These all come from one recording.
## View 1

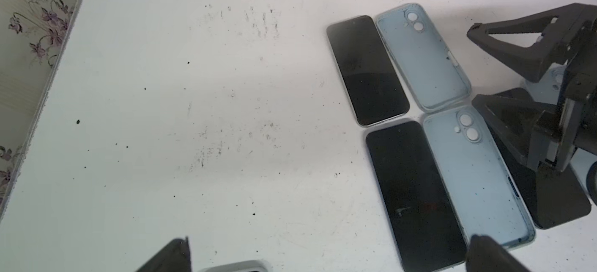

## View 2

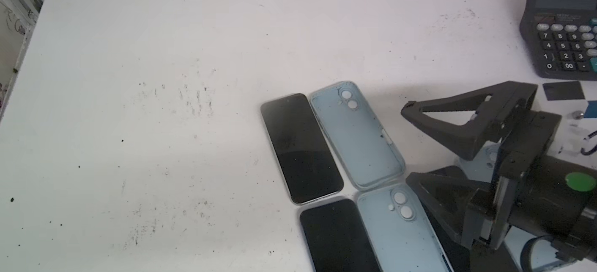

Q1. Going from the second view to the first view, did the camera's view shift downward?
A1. Yes.

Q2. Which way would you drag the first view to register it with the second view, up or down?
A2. Down.

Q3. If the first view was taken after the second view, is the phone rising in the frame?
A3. Yes.

